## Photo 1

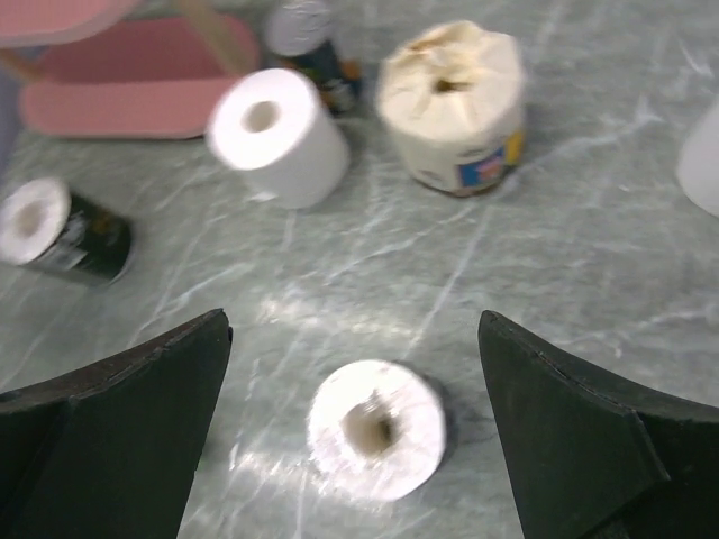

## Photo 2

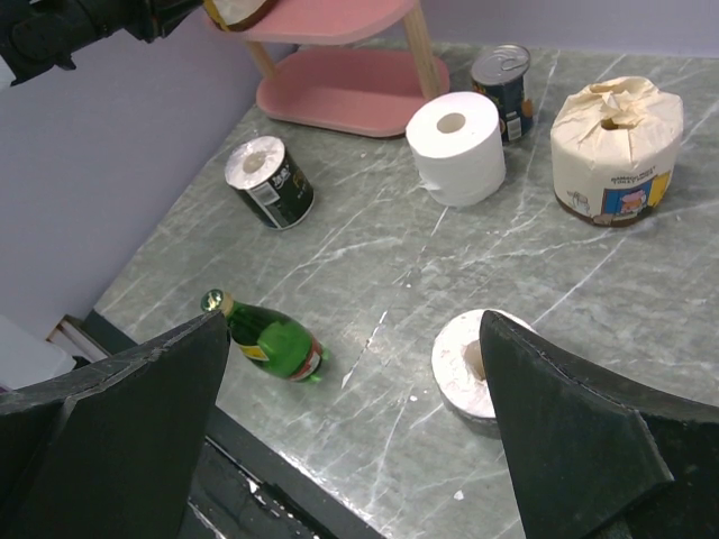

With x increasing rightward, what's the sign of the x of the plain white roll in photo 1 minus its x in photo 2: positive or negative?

negative

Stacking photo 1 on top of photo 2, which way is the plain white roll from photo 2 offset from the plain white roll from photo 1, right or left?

right

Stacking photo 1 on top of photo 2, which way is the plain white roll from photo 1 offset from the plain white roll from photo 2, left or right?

left

